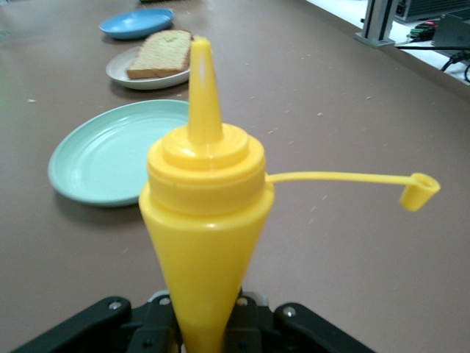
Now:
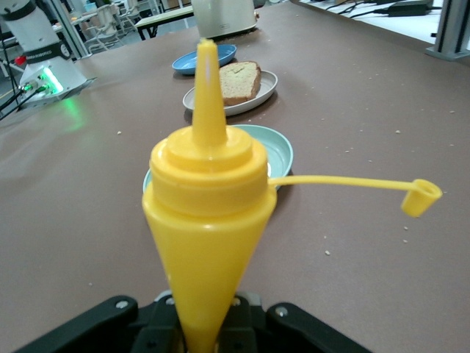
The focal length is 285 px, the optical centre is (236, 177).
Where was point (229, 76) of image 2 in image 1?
[161, 44]
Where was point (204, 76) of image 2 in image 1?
moved
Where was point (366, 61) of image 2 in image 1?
[300, 40]
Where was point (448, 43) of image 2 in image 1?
[373, 29]
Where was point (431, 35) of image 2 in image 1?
[360, 20]
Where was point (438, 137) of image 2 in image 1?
[353, 121]
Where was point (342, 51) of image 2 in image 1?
[280, 27]
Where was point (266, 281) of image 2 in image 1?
hidden
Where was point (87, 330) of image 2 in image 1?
on the gripper
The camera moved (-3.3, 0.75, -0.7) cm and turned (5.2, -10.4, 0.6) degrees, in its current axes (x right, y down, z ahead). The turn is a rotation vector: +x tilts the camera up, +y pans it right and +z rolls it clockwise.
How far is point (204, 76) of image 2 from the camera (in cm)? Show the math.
Match in image 1: it moved, so can't triangulate
Depth: about 7.7 cm
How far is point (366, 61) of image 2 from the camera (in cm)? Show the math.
Match in image 1: (300, 40)
Lens distortion: small
Without the rotation = (300, 40) rotated by (-5.2, 10.4, -0.6) degrees = (352, 63)
Disparity in x = 352 - 366 = -14 px
Pixels from centre = 352 - 236 = 116 px
Depth = (focal length * move right - pixels from centre * move ahead) / disparity = (285 * (-3.3) - 116 * (-0.7)) / (-14) = (-940.5 - (-81.2)) / (-14) = -859.3 / (-14) = 61.4 cm
